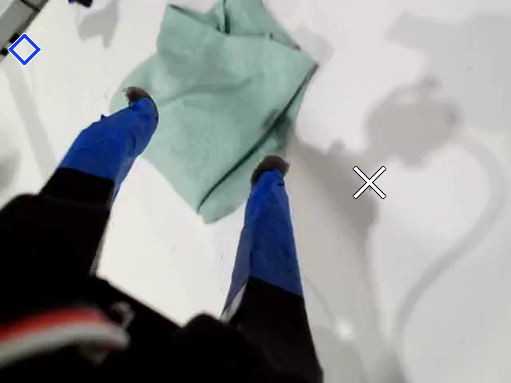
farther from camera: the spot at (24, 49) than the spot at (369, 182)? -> Yes
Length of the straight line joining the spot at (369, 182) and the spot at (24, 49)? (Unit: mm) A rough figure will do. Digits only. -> 418
